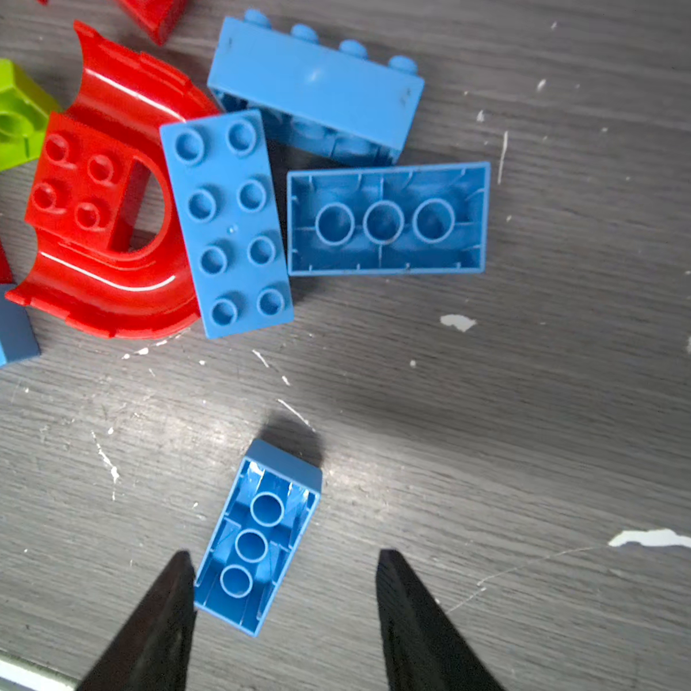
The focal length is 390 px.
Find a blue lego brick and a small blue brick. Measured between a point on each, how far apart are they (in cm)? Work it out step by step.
Blue lego brick: at (337, 104), depth ≈ 11.9 cm
Small blue brick: at (402, 219), depth ≈ 12.7 cm
Gap in the image plane ≈ 3.8 cm
Depth gap = 12.7 - 11.9 = 0.8 cm
Total distance = √(gap in the image plane² + depth gap²) = √(3.8² + 0.8²) = 3.9 cm
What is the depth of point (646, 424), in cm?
14.4
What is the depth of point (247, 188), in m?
0.12
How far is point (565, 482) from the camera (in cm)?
15.1
